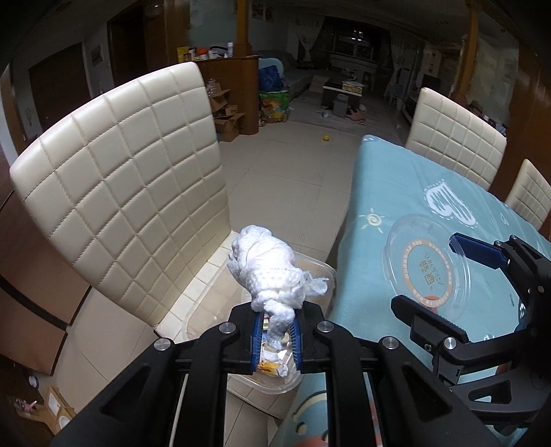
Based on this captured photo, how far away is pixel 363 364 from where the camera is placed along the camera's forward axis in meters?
0.06

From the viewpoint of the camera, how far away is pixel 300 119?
2.45 metres

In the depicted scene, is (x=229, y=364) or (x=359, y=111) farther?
(x=359, y=111)

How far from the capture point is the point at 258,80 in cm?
168.8

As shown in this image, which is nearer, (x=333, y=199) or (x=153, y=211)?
(x=153, y=211)

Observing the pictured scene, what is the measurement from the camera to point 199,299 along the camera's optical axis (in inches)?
13.90

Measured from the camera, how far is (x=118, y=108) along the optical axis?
0.704ft

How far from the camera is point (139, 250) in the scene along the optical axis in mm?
342

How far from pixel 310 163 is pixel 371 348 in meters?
1.85

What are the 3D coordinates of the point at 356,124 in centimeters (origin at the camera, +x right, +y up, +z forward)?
(112.5, 152.8, 252.2)

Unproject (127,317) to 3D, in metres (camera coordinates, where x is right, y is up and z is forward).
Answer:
(-0.793, -0.447, 0.861)

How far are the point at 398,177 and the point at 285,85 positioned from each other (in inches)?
113.49

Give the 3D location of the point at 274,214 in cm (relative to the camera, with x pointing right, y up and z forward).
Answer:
(-0.8, 12.3, 136.8)

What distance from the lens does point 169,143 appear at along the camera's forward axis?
325mm

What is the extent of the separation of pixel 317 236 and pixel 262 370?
983mm

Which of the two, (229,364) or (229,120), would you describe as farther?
(229,120)

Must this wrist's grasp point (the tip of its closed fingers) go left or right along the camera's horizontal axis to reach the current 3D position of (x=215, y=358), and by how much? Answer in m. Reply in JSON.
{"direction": "left", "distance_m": 0.020}

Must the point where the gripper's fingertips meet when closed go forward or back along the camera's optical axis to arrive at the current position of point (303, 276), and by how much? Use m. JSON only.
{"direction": "back", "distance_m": 0.040}

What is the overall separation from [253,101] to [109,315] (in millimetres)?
2172

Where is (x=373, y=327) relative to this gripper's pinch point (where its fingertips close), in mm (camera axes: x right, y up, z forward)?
(108, -68, 67)

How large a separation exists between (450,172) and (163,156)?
71.8 centimetres

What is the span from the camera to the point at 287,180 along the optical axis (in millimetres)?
1597

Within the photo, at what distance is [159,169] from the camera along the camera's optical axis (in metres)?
0.33

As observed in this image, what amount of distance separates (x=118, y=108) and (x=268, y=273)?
0.34 meters

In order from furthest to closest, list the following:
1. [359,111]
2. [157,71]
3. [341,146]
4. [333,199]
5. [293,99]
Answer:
[293,99] → [359,111] → [341,146] → [333,199] → [157,71]

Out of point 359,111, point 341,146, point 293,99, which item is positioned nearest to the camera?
point 341,146

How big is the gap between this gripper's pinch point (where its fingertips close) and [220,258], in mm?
507
